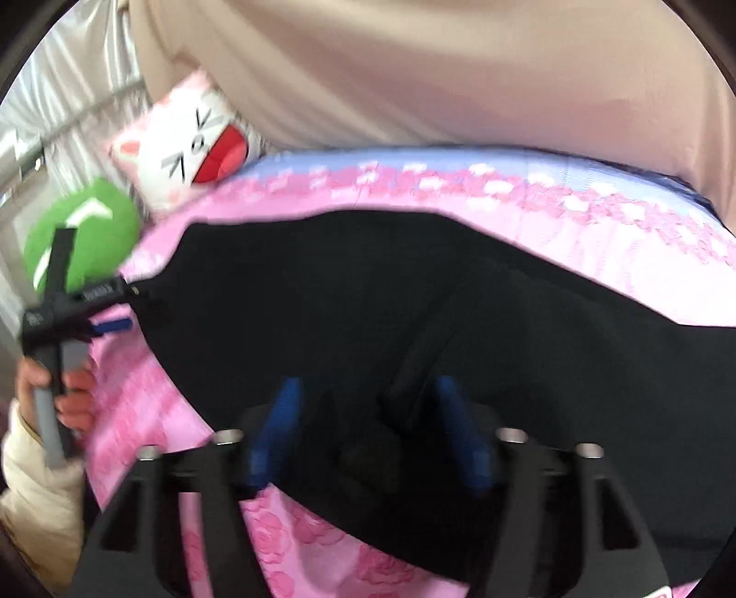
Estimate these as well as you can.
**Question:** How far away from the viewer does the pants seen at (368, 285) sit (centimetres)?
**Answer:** about 20.7 cm

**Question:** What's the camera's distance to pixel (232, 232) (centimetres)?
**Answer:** about 32.1 cm

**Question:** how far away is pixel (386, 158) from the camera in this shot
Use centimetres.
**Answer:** about 46.8 cm

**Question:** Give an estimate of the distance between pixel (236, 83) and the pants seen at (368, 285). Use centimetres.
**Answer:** about 66.2 cm

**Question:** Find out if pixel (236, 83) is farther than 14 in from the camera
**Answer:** yes

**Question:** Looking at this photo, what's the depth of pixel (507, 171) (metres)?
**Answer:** about 0.353 m

